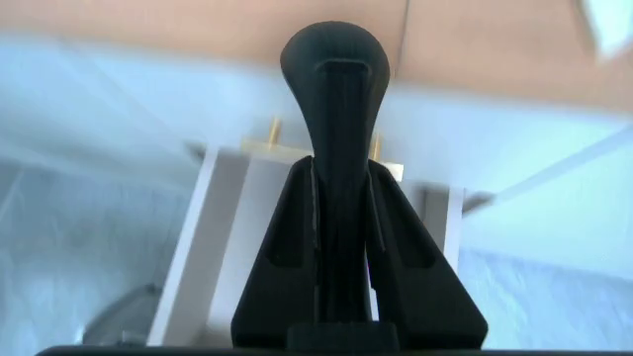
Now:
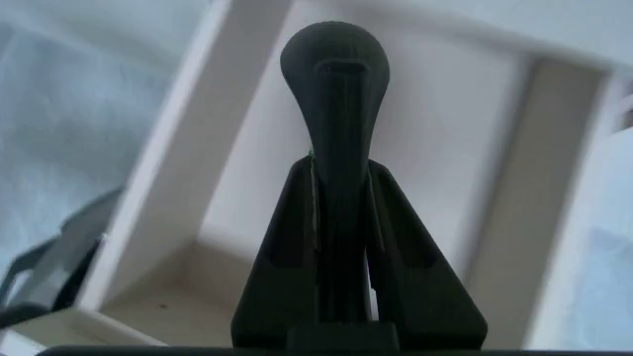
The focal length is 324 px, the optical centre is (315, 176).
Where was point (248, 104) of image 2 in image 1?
[233, 218]
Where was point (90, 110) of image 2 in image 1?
[92, 223]
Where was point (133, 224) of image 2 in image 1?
[166, 328]
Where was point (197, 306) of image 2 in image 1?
out of view
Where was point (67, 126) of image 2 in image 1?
[72, 240]
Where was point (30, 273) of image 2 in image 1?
out of view
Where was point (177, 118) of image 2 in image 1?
[189, 249]
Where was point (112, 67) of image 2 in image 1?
[110, 184]
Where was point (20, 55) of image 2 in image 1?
[27, 185]
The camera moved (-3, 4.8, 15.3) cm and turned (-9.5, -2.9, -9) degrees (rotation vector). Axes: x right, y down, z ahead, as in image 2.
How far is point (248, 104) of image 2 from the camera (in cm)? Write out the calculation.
In image 1: (233, 218)
Lens distortion: small
Corrected for the turn = (233, 218) rotated by (9.5, 2.9, 9) degrees = (249, 152)
Disparity in y = 152 − 104 = 48 px
Pixels from centre = 152 − 176 = -24 px
Depth = (focal length × move down − pixels from centre × move ahead) / disparity = (324 × 4.8 − (-24) × 15.3) / 48 = (1555.2 − (-367.2)) / 48 = 1922.4 / 48 = 40.1 cm
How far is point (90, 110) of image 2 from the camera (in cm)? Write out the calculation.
In image 1: (92, 223)
Lens distortion: small
Corrected for the turn = (92, 223) rotated by (9.5, 2.9, 9) degrees = (115, 136)
Disparity in y = 136 − 110 = 26 px
Pixels from centre = 136 − 176 = -40 px
Depth = (focal length × move down − pixels from centre × move ahead) / disparity = (324 × 4.8 − (-40) × 15.3) / 26 = (1555.2 − (-612)) / 26 = 2167.2 / 26 = 83.4 cm
